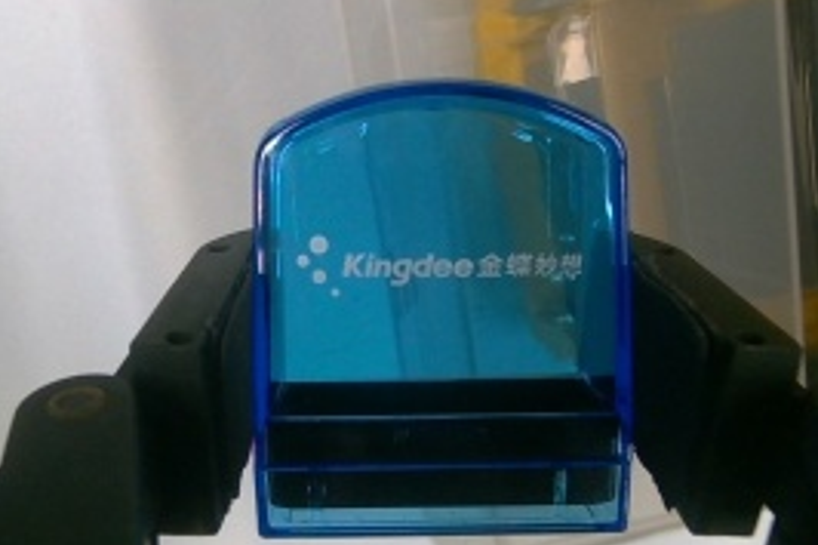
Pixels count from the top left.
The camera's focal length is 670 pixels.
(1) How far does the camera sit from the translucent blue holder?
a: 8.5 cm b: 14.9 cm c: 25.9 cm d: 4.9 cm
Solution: a
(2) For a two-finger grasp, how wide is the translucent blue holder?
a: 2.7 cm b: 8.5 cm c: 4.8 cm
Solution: c
